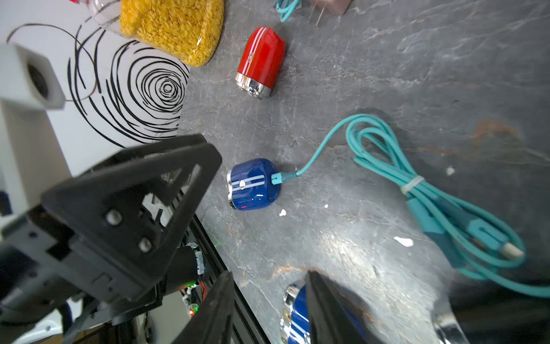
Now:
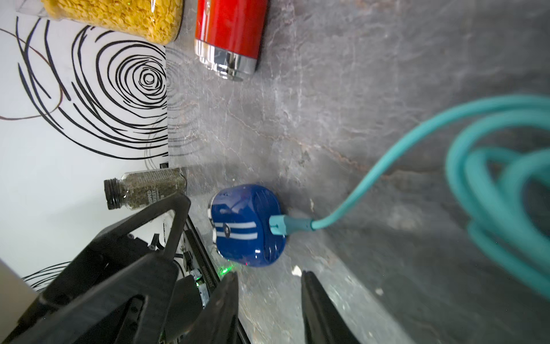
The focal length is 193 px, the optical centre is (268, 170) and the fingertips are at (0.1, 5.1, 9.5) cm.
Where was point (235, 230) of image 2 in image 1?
[249, 182]
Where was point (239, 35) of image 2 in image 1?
[265, 76]
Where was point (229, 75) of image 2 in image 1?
[256, 95]
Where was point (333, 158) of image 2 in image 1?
[309, 142]
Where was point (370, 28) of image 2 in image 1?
[328, 86]
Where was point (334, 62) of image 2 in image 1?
[313, 97]
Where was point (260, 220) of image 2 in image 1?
[266, 175]
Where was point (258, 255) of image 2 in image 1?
[261, 198]
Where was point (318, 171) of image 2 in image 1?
[301, 150]
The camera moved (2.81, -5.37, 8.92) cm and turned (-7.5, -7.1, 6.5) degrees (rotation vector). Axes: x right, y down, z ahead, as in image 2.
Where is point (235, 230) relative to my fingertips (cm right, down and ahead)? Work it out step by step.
In image 1: (249, 182)
Lens distortion: small
With the camera's turn undone = (249, 182) rotated by (7.5, 7.1, -6.5) degrees = (273, 157)
Disparity in y = 157 - 230 = -73 px
Pixels from centre = 157 - 170 = -13 px
Depth = (focal length * move down - pixels from centre * move ahead) / disparity = (193 * (-5.37) - (-13) * 8.92) / (-73) = (-1036.41 - (-115.96)) / (-73) = -920.45 / (-73) = 12.6 cm
Right of the camera ~ -2.2 cm
Down from the camera ~ 3.7 cm
From the fingertips = (right, down, depth) - fingertips = (-2.2, 3.7, 12.6) - (0.1, 5.1, 9.5) = (-2.3, -1.4, 3.1) cm
Would closing now pinch that exact spot? no
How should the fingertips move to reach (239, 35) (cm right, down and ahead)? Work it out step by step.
In image 1: (265, 76)
Lens distortion: small
With the camera's turn undone = (265, 76) rotated by (7.5, 7.1, -6.5) degrees = (277, 42)
Disparity in x = 277 - 239 = 38 px
Pixels from centre = 277 - 268 = 9 px
Depth = (focal length * move right - pixels from centre * move ahead) / disparity = (193 * 2.81 - 9 * 8.92) / 38 = (542.33 - 80.28) / 38 = 462.05 / 38 = 12.2 cm
Right of the camera ~ -1.9 cm
Down from the camera ~ -8.0 cm
From the fingertips = (right, down, depth) - fingertips = (-1.9, -8.0, 12.2) - (0.1, 5.1, 9.5) = (-2.0, -13.1, 2.7) cm
Would closing now pinch that exact spot? no
